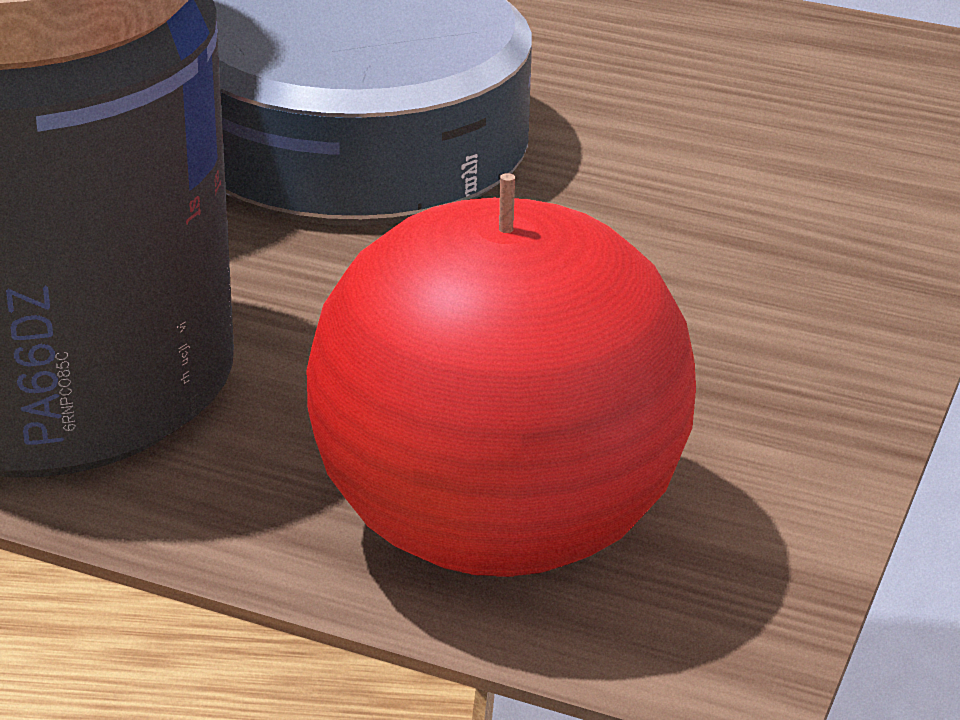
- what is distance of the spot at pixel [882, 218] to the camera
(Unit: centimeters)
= 49.6
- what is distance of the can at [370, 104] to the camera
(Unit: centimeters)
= 46.9
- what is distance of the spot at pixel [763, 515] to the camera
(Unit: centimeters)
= 39.8
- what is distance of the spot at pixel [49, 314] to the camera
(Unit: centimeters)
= 37.8
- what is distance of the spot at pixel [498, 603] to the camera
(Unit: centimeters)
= 37.5
